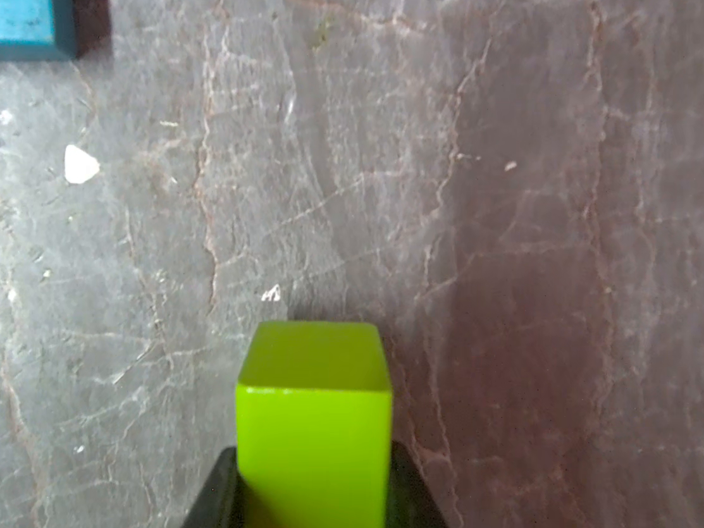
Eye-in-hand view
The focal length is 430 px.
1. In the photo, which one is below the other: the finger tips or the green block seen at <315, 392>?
the finger tips
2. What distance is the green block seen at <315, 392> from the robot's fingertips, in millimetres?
28
